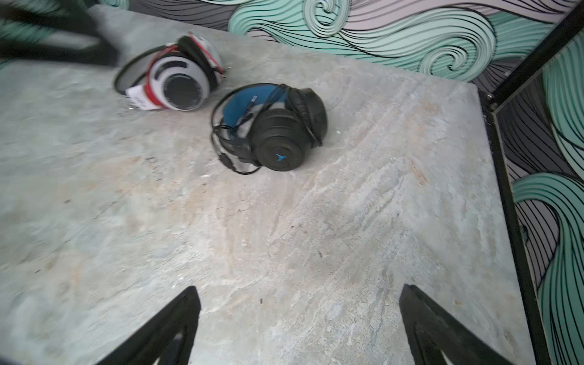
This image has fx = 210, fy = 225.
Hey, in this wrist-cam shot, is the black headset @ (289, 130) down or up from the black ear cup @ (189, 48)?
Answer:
down
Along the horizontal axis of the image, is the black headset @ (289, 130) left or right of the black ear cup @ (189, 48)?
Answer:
right
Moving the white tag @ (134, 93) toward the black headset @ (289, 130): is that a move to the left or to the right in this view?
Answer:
right
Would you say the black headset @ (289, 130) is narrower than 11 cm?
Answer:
no
